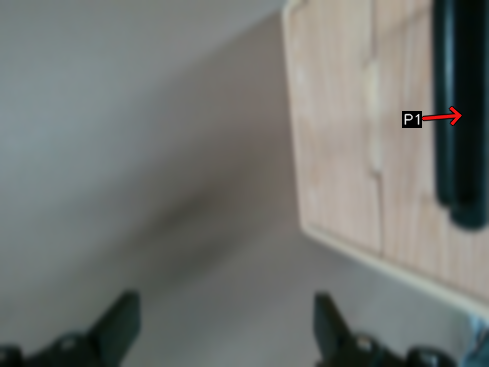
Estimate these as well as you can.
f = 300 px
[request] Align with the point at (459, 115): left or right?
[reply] right
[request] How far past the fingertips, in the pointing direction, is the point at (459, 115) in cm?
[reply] 7.3 cm
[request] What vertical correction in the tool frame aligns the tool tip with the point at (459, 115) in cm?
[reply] up: 9.6 cm
